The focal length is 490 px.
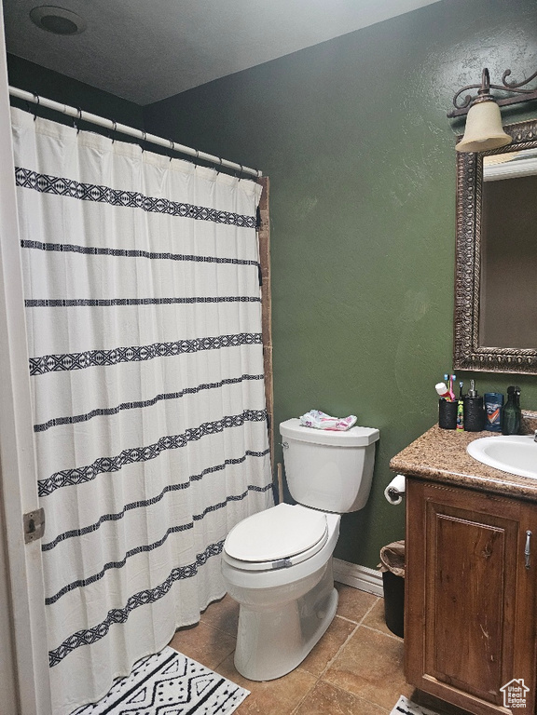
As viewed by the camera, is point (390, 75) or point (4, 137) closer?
point (4, 137)

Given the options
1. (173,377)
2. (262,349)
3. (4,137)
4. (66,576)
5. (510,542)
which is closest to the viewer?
(4,137)

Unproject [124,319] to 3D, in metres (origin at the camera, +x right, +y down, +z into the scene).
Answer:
(-0.54, -0.14, 1.84)

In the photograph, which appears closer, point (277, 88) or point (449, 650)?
point (449, 650)

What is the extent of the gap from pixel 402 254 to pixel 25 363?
169 centimetres

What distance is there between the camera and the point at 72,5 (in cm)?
196

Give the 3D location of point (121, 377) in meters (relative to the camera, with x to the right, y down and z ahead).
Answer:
(-0.55, 0.07, 1.84)

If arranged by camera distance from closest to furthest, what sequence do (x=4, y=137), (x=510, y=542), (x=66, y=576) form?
(x=4, y=137) < (x=510, y=542) < (x=66, y=576)

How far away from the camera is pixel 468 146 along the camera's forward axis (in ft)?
5.80

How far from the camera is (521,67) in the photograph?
1.80 metres

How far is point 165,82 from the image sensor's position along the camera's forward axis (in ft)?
8.59

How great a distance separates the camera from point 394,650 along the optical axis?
1.97m

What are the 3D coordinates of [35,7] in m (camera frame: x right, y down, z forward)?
(-0.93, -1.39, 1.97)

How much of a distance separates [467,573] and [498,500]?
259 millimetres

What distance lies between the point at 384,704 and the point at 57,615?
116 centimetres

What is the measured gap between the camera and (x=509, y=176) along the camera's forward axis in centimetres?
186

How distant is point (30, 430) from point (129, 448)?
102 cm

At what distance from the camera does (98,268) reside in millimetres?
1743

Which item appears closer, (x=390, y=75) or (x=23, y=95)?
(x=23, y=95)

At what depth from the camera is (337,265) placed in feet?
7.63

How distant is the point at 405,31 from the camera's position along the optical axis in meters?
2.04

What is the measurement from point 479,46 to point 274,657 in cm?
244

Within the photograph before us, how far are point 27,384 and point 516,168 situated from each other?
5.99 ft
